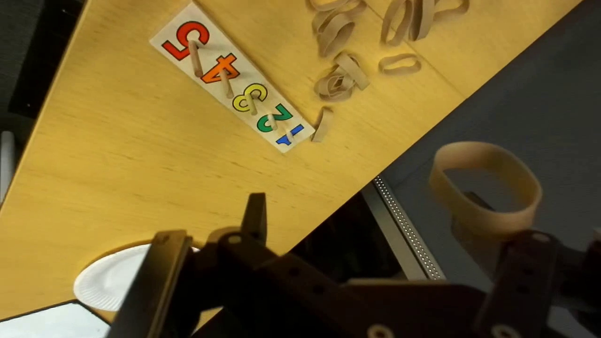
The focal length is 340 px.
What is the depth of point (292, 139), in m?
0.437
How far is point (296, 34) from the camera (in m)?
0.345
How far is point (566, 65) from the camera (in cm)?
46.7
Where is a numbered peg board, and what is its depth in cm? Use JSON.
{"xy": [190, 26], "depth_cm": 29.6}
